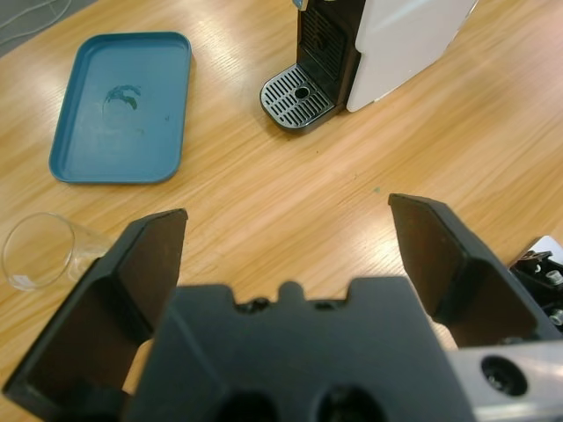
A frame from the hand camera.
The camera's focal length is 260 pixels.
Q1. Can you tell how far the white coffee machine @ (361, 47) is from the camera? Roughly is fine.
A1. ~10 inches

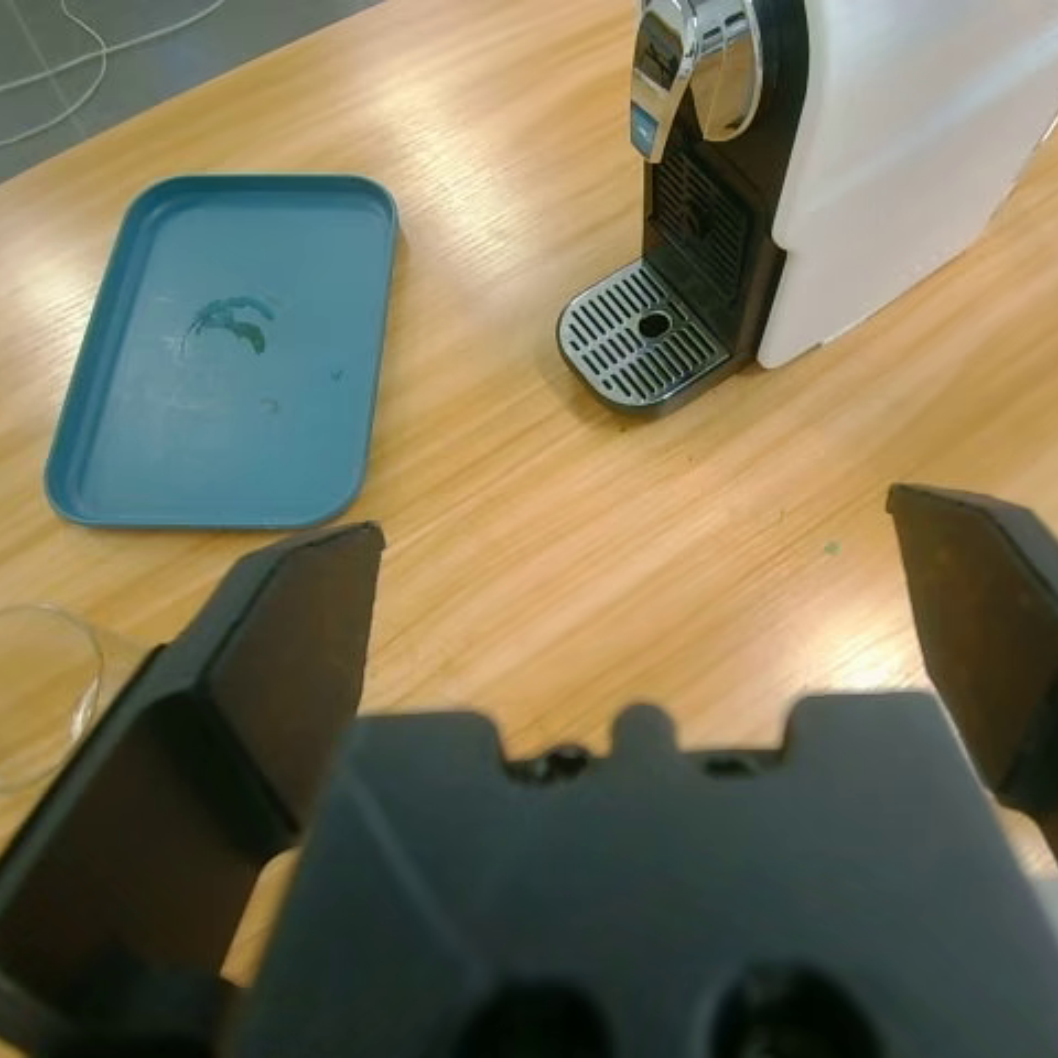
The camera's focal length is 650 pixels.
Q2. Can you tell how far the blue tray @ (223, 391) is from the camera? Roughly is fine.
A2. ~15 inches

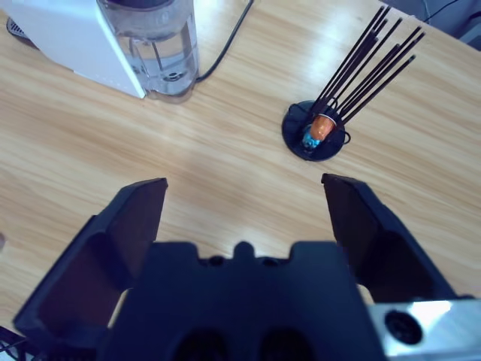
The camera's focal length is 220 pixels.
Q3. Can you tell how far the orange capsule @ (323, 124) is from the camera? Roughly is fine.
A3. ~12 inches

